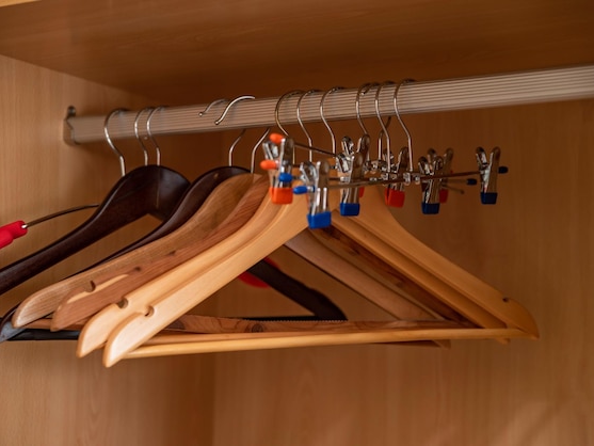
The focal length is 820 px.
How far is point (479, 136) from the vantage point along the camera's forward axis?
1458 mm

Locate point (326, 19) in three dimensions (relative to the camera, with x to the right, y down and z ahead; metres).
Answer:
(0.04, -0.25, 1.02)

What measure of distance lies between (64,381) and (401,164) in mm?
701

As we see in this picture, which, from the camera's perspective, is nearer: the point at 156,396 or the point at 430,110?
the point at 430,110

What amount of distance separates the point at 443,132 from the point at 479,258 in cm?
24

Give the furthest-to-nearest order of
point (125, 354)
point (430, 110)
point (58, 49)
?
point (58, 49)
point (430, 110)
point (125, 354)

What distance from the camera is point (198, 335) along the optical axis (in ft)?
2.96

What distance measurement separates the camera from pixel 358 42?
114 cm

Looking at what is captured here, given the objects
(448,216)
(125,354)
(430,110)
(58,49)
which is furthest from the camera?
(448,216)

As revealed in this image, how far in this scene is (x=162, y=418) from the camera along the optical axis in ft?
5.21

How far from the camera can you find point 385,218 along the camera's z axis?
1050mm

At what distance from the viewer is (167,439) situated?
1.60m

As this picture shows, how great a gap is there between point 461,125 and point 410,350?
42cm

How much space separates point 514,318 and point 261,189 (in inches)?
15.5

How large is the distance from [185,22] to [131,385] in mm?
737

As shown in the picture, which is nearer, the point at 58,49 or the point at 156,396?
the point at 58,49

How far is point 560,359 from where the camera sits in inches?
54.0

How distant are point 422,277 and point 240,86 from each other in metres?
0.56

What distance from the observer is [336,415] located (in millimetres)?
1594

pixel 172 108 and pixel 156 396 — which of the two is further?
pixel 156 396

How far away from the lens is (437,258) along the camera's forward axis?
108 centimetres

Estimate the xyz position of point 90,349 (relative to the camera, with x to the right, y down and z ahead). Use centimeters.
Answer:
(-20, 12, 79)

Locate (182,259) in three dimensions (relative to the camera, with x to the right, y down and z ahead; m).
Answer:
(-0.13, 0.04, 0.91)
